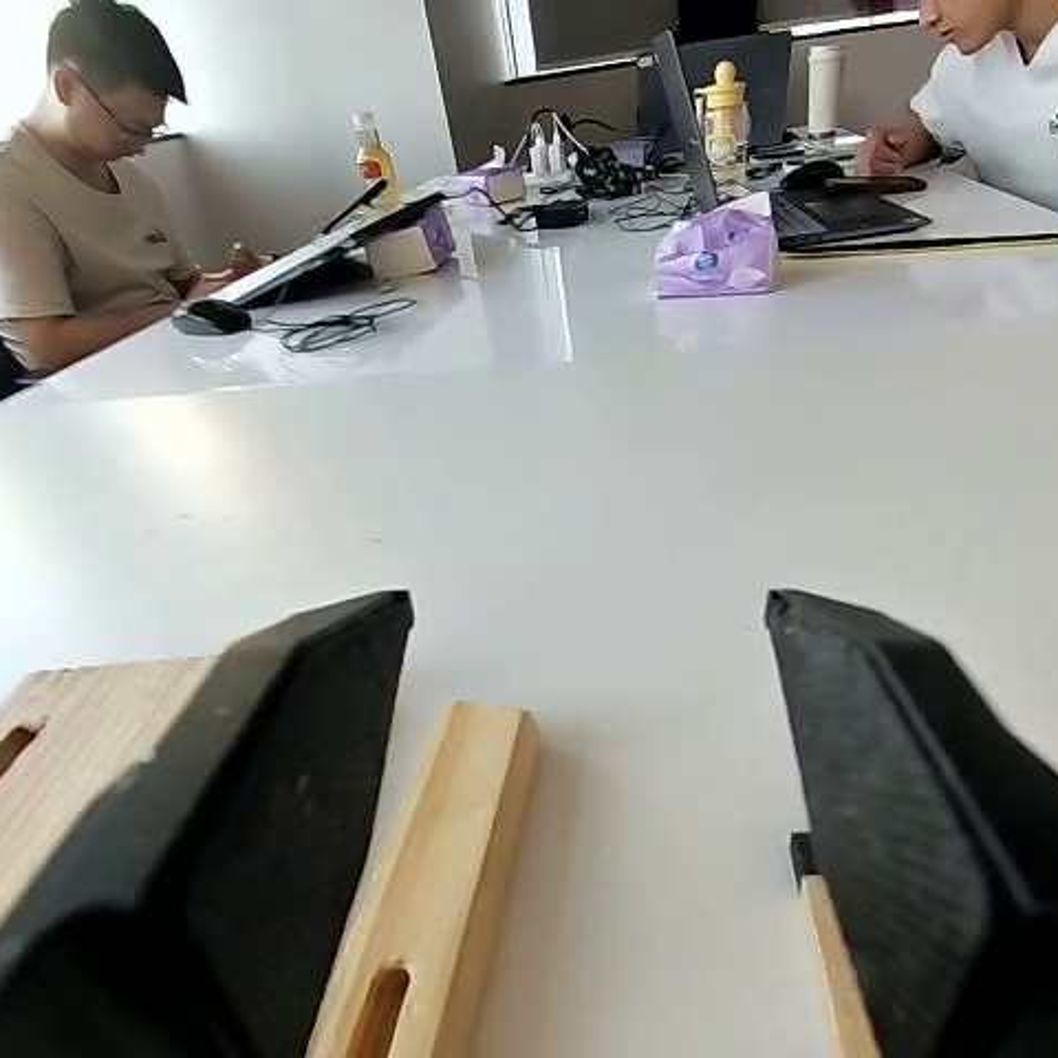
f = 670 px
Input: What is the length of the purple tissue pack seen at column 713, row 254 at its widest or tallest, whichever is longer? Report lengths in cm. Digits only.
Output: 12.2
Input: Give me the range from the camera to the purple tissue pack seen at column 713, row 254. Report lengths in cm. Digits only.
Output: 66.0
